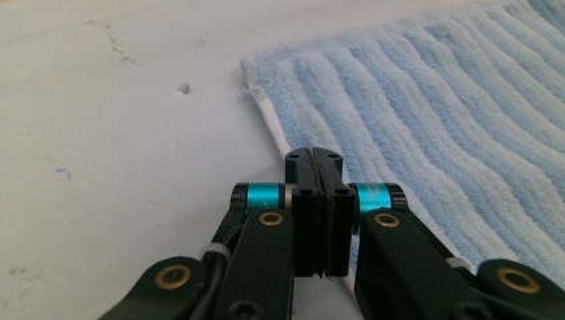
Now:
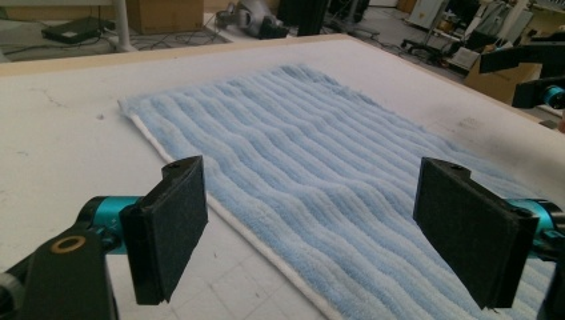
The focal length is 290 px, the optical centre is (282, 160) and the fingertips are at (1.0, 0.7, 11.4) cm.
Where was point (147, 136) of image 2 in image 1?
[283, 152]
